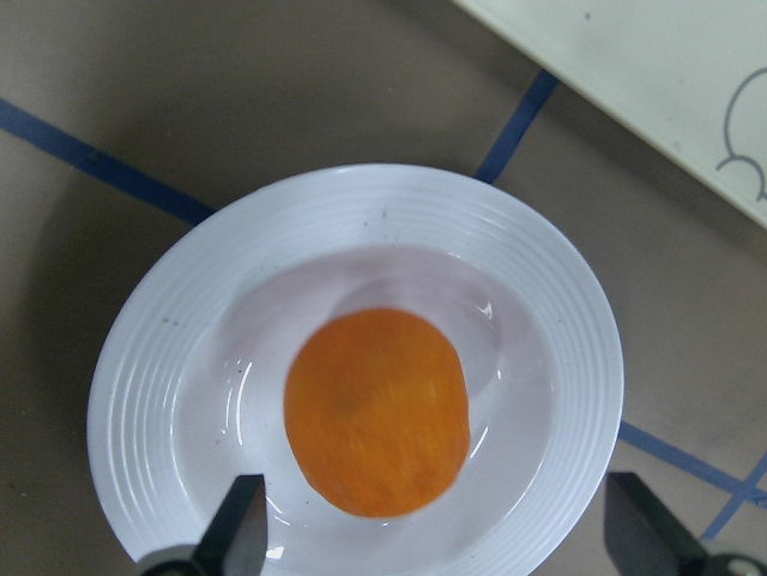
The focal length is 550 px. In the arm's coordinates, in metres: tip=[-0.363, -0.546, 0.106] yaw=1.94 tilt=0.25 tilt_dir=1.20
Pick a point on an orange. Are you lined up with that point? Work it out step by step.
Orange: pixel (376, 402)
Where the gripper would land: (384, 382)
Error right in the image ~ -0.003 m
Error up in the image ~ -0.007 m
Image right, in the arm's axes = (cos(yaw), sin(yaw)) = (cos(1.94), sin(1.94)) = (-0.361, 0.933)
Image up, in the arm's axes = (-sin(yaw), cos(yaw)) = (-0.933, -0.361)
Move = error right * image right + error up * image up = -0.003 * (-0.361, 0.933) + (-0.007) * (-0.933, -0.361) = (0.008, 0.000) m
Goal = tip + move = (-0.363, -0.546) + (0.008, 0.000) = (-0.355, -0.546) m
Distance to move = sqrt(0.008**2 + 0.000**2) = 0.008 m
Lined up (within 0.02 m)? 0.008 < 0.02, so yes
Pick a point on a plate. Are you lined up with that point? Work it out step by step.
Plate: pixel (324, 245)
Where the gripper would land: (384, 382)
Error right in the image ~ -0.022 m
Error up in the image ~ 0.059 m
Image right, in the arm's axes = (cos(yaw), sin(yaw)) = (cos(1.94), sin(1.94)) = (-0.361, 0.933)
Image up, in the arm's axes = (-sin(yaw), cos(yaw)) = (-0.933, -0.361)
Move = error right * image right + error up * image up = -0.022 * (-0.361, 0.933) + 0.059 * (-0.933, -0.361) = (-0.047, -0.042) m
Goal = tip + move = (-0.363, -0.546) + (-0.047, -0.042) = (-0.410, -0.588) m
Distance to move = sqrt((-0.047)**2 + (-0.042)**2) = 0.063 m
Lined up (within 0.02 m)? 0.063 >= 0.02, so no
